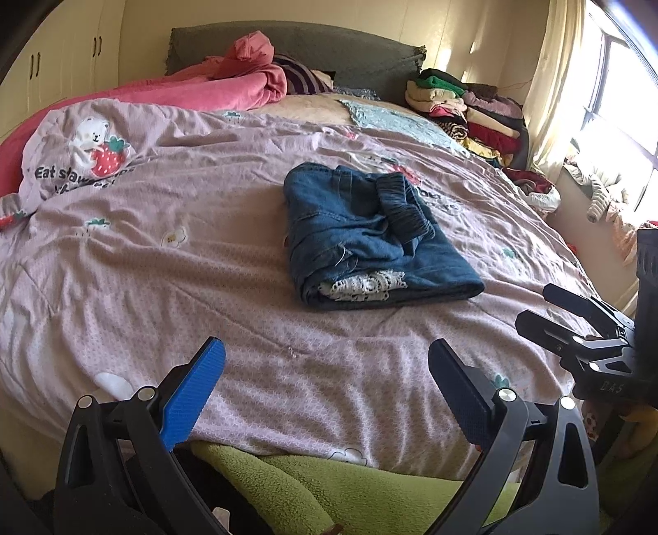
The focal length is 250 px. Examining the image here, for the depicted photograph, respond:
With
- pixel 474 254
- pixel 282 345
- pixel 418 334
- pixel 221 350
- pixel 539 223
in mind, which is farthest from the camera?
pixel 539 223

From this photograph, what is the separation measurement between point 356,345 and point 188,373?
0.426 feet

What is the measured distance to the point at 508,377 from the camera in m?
0.184

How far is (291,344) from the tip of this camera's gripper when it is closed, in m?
0.055

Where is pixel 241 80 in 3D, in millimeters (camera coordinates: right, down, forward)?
(-317, -707, 700)

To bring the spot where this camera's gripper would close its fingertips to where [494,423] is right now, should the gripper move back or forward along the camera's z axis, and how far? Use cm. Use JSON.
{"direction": "back", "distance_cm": 7.6}

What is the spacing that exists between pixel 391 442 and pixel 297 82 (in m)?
1.629

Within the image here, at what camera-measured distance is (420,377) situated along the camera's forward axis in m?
0.175

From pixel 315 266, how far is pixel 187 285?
0.108 meters

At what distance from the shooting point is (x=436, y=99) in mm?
1343

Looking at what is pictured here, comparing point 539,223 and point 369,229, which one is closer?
point 369,229

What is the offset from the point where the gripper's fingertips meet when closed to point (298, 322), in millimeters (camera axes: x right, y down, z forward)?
(-21, 4, 57)

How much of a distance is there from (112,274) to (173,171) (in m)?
0.214

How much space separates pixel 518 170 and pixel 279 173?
1.920 meters

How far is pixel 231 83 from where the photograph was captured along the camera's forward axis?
64.9cm

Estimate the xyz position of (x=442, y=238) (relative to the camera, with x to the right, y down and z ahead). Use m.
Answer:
(0.137, -0.039, 0.275)

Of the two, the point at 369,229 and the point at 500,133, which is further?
the point at 500,133

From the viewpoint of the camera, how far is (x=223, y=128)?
1.506 ft

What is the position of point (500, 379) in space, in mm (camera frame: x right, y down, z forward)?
(164, 103, 181)

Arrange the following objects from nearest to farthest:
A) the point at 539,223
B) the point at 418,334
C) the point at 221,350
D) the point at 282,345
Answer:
the point at 221,350 → the point at 282,345 → the point at 418,334 → the point at 539,223

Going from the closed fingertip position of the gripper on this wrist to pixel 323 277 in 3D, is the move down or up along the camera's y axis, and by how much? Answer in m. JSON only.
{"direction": "up", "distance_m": 0.030}

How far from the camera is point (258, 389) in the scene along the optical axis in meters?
0.154

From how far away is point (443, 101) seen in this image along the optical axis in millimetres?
1335

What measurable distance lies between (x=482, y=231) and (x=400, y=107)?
1.566 metres

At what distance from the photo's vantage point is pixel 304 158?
1.281 ft

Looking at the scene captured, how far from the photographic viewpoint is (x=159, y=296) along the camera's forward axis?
6.89 inches

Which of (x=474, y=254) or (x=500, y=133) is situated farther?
(x=500, y=133)
